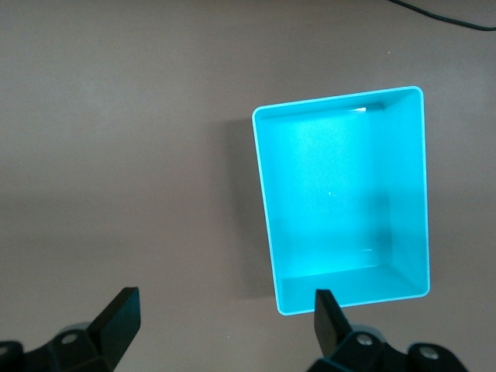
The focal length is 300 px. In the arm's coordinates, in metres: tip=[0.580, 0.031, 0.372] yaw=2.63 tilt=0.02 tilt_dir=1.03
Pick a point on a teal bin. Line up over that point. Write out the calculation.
Teal bin: at (343, 180)
Going straight down, the gripper lands at: (241, 192)
Gap right in the picture ≈ 0.179 m
Gap up in the picture ≈ 0.018 m
Picture right, in the arm's axes = (cos(yaw), sin(yaw)) = (cos(2.63), sin(2.63)) = (-0.872, 0.490)
Picture up, in the arm's axes = (-sin(yaw), cos(yaw)) = (-0.490, -0.872)
Move = gap right × picture right + gap up × picture up = 0.179 × (-0.872, 0.490) + 0.018 × (-0.490, -0.872) = (-0.165, 0.072) m
New position = tip + move = (0.580, 0.031) + (-0.165, 0.072) = (0.415, 0.103) m
Length of the move = √((-0.165)² + 0.072²) = 0.180 m
Lined up before moving (within 0.02 m)? 0.180 ≥ 0.02, so no
